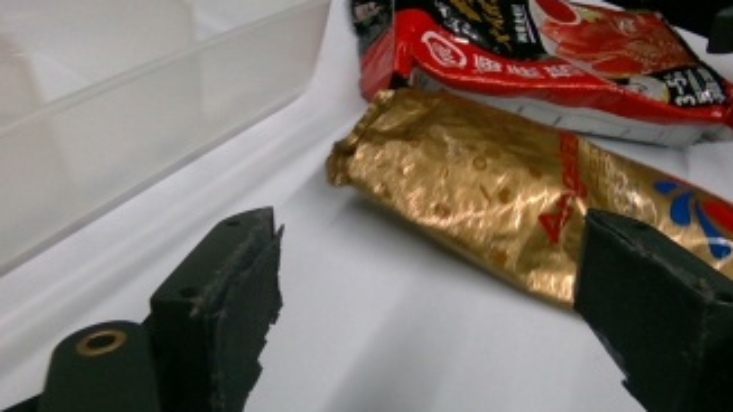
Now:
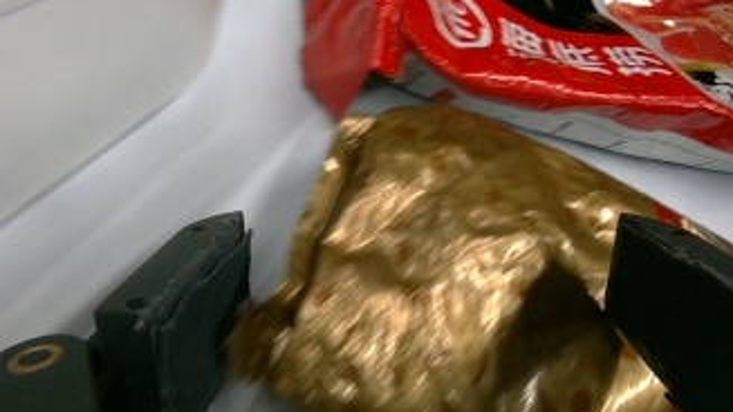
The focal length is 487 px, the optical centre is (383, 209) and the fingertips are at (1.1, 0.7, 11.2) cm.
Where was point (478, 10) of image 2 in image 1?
[458, 50]
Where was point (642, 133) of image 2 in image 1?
[571, 110]
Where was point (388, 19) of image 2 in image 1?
[402, 50]
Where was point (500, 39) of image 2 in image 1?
[473, 63]
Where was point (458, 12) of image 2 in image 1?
[445, 51]
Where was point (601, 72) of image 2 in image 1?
[539, 77]
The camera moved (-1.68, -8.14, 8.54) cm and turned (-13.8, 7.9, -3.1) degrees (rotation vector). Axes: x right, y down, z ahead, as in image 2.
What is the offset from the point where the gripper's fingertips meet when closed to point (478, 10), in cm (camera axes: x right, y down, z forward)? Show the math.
Same point in image 1: (458, 50)
Lens distortion: small
Corrected for the turn = (458, 50) rotated by (13.8, -7.9, 3.1) degrees = (407, -87)
Disparity in y = -87 − 10 = -97 px
Pixels from centre = -87 − 209 = -296 px
Depth = (focal length × move down − pixels from centre × move ahead) ÷ disparity = (487 × (-8.14) − (-296) × 8.54) ÷ (-97) = (-3964.18 − (-2527.84)) ÷ (-97) = -1436.34 ÷ (-97) = 14.8 cm
Right of the camera = (x − centre x) × depth ÷ focal length = (478 − 383) × 14.8 ÷ 487 = 2.9 cm
Down from the camera = (y − centre y) × depth ÷ focal length = (10 − 209) × 14.8 ÷ 487 = -6.0 cm
Offset = (right, down, depth) − fingertips = (2.9, -6.0, 14.8) − (1.1, 0.7, 11.2) = (1.8, -6.7, 3.6) cm
Would the fingertips close on that exact spot? no
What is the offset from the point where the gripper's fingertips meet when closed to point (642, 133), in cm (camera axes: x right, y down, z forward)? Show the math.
Same point in image 1: (571, 110)
Lens distortion: small
Corrected for the turn = (571, 110) rotated by (13.8, -7.9, 3.1) degrees = (517, -4)
Disparity in y = -4 − 133 = -137 px
Pixels from centre = -4 − 209 = -213 px
Depth = (focal length × move down − pixels from centre × move ahead) ÷ disparity = (487 × (-8.14) − (-213) × 8.54) ÷ (-137) = (-3964.18 − (-1819.02)) ÷ (-137) = -2145.16 ÷ (-137) = 15.7 cm
Right of the camera = (x − centre x) × depth ÷ focal length = (642 − 383) × 15.7 ÷ 487 = 8.3 cm
Down from the camera = (y − centre y) × depth ÷ focal length = (133 − 209) × 15.7 ÷ 487 = -2.5 cm
Offset = (right, down, depth) − fingertips = (8.3, -2.5, 15.7) − (1.1, 0.7, 11.2) = (7.2, -3.2, 4.5) cm
Would the fingertips close on that exact spot? no
